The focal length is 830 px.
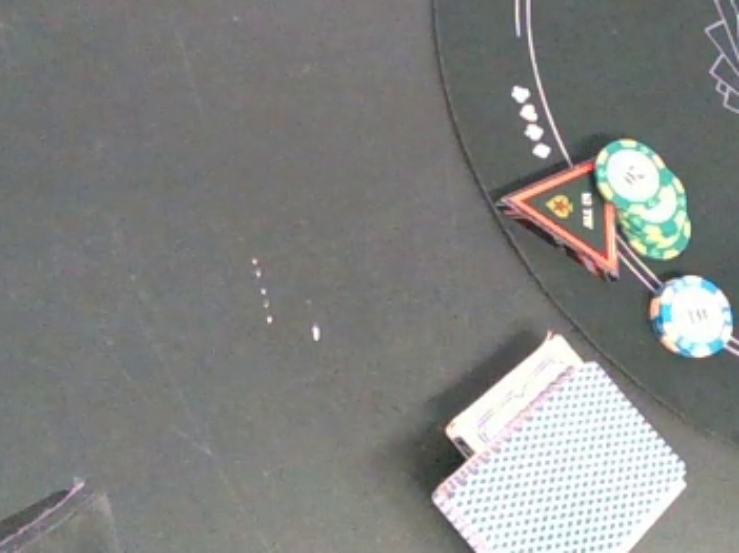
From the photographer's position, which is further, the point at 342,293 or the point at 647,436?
the point at 342,293

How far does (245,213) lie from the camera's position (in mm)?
378

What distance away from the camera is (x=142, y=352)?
35.3cm

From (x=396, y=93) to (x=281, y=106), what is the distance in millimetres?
57

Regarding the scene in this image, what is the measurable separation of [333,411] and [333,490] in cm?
3.3

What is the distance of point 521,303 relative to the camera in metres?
0.388

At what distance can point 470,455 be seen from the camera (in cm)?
35.9

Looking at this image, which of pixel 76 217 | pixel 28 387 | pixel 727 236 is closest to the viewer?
pixel 28 387

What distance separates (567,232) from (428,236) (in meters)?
0.067

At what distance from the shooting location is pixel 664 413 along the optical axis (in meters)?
0.384

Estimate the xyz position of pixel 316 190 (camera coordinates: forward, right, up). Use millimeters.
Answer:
(388, -23, 40)

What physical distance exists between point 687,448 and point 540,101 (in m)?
0.190

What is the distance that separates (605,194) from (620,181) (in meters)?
0.011

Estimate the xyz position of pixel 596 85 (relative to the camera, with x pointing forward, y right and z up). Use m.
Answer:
(0.432, 0.123, 0.103)

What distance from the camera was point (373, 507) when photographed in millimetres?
350

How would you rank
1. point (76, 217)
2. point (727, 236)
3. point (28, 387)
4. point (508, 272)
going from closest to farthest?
point (28, 387) → point (76, 217) → point (508, 272) → point (727, 236)

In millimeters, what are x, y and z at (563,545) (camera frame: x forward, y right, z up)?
(324, 77, -107)

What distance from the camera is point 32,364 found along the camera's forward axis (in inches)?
13.56

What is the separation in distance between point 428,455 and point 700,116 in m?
0.242

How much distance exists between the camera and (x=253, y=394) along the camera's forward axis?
355mm

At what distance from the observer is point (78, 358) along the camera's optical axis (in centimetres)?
34.8

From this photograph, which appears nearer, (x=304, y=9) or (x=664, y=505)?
(x=664, y=505)
